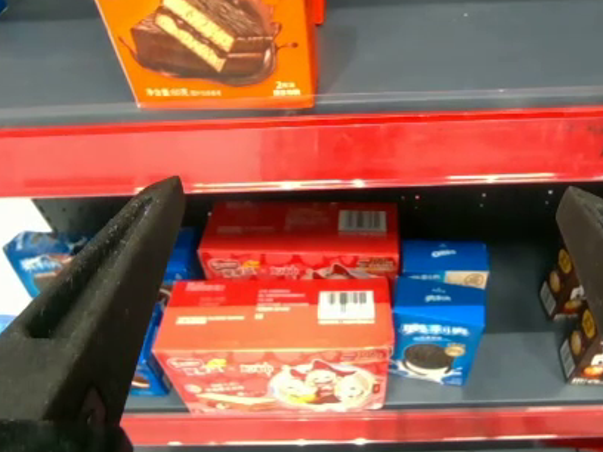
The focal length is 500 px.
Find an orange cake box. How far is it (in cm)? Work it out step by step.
Pixel: (275, 344)
Endpoints: (154, 347), (392, 345)
Apparent size = sqrt((392 - 154)**2 + (347 - 345)**2) = 238 px
Real size ~ 22.2 cm
Depth = focal length * real size / apparent size = 500 * 22.2 / 238 = 46.6 cm
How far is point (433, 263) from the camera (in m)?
0.551
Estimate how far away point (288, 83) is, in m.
0.253
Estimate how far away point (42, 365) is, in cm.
7.6
